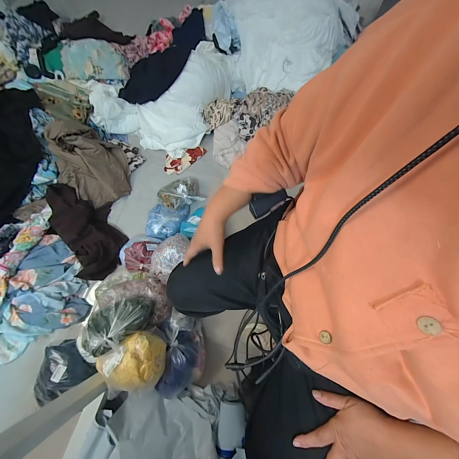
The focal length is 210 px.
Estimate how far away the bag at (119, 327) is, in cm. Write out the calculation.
Opposite edges: (82, 345), (152, 302)
Physical span ≈ 29.2 cm
Span in the image = √((152 - 82)² + (345 - 302)²) = 82 px
Distance from the camera = focal length × physical span / span in the image = 210 × 29.2 / 82 = 74.8 cm
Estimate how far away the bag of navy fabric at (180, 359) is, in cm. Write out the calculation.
Opposite edges: (173, 308), (168, 399)
Physical span ≈ 34.7 cm
Span in the image = √((173 - 168)² + (399 - 308)²) = 91 px
Distance from the camera = focal length × physical span / span in the image = 210 × 34.7 / 91 = 80.1 cm
